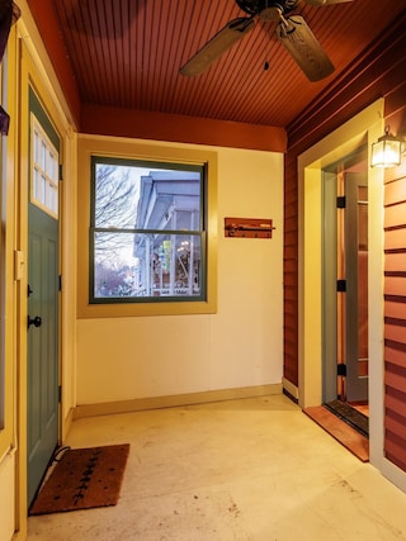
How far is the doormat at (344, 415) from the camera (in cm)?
261.9
